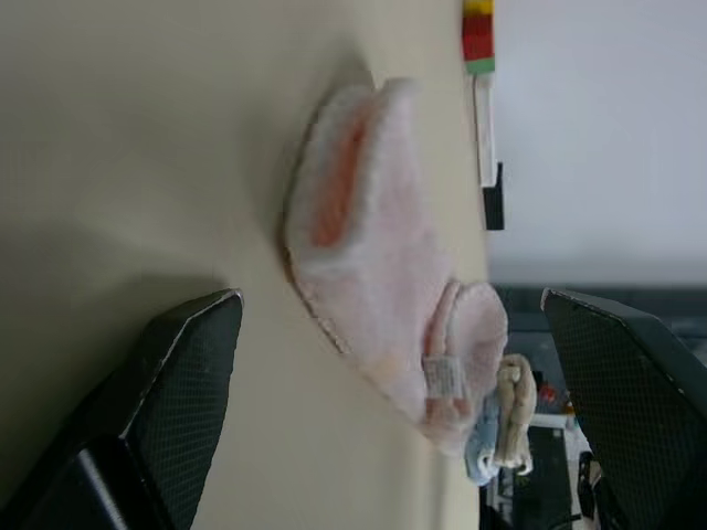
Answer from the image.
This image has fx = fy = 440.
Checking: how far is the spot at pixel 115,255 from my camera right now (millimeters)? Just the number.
71
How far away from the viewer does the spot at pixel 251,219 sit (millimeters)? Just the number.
103
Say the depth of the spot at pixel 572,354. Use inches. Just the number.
3
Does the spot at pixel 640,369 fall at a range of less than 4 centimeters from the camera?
no
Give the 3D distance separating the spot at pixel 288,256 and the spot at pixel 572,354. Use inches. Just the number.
3
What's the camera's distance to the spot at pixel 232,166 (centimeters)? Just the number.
10
